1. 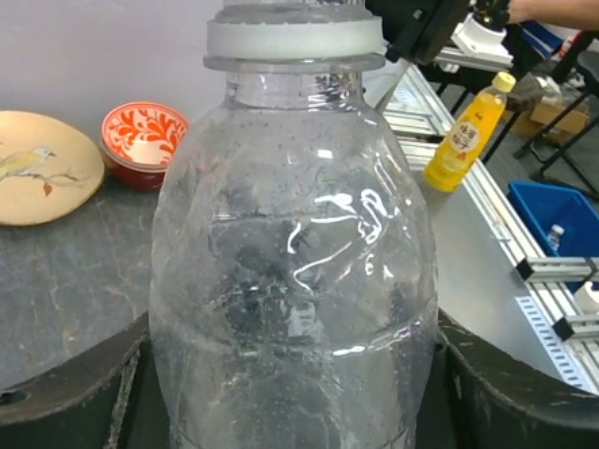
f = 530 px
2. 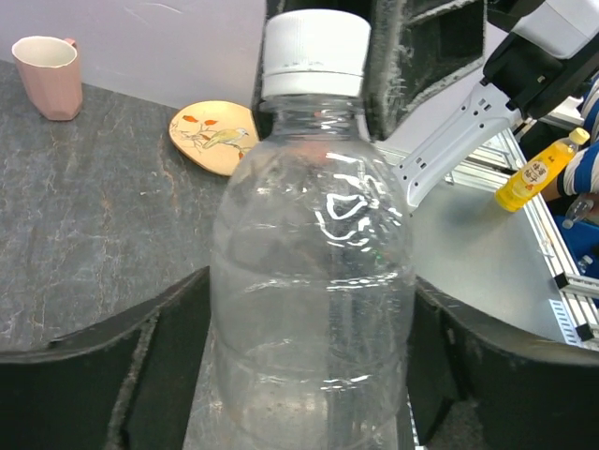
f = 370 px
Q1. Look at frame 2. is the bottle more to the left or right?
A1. right

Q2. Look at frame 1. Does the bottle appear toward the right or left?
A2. right

